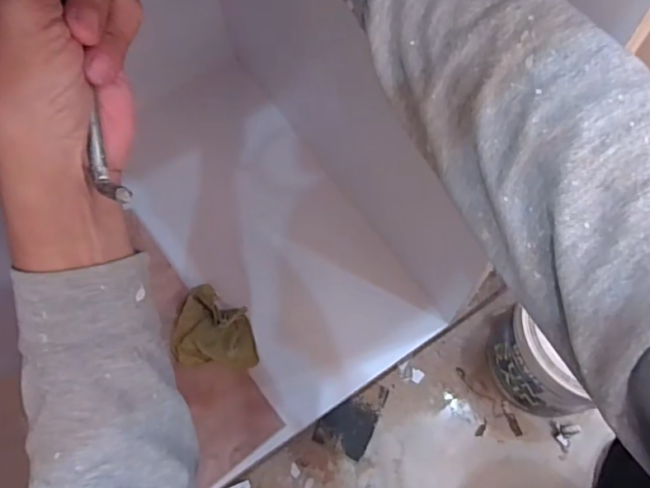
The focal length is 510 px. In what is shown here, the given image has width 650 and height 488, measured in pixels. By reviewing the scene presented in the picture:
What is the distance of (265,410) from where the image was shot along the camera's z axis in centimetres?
66.8

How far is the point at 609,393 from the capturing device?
0.689 feet

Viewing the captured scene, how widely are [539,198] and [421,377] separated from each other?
593 millimetres

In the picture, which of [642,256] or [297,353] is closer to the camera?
[642,256]

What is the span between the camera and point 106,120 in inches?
9.92

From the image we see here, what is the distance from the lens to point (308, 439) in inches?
29.39

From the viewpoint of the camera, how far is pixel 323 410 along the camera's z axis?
2.182ft

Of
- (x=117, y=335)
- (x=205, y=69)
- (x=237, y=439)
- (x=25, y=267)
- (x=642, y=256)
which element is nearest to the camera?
(x=642, y=256)

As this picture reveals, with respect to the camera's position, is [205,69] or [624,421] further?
[205,69]

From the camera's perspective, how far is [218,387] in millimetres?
674

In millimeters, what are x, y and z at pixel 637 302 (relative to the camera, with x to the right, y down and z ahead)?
(122, 23, 201)

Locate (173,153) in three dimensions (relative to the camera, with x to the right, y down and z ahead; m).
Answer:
(-0.261, -0.156, 0.890)

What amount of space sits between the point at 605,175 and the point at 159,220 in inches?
30.42

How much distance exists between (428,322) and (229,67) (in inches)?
21.88

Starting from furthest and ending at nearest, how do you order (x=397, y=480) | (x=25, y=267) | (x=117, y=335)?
1. (x=397, y=480)
2. (x=117, y=335)
3. (x=25, y=267)

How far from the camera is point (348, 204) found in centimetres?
78.9

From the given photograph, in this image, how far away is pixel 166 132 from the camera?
0.885 metres

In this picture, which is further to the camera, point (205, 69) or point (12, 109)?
point (205, 69)

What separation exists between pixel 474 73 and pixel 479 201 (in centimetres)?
6.0

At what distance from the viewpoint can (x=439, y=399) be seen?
760 mm

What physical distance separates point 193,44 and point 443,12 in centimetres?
76.4

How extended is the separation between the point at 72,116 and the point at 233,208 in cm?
56.9

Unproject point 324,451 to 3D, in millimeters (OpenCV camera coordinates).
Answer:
(-1, 299, 741)
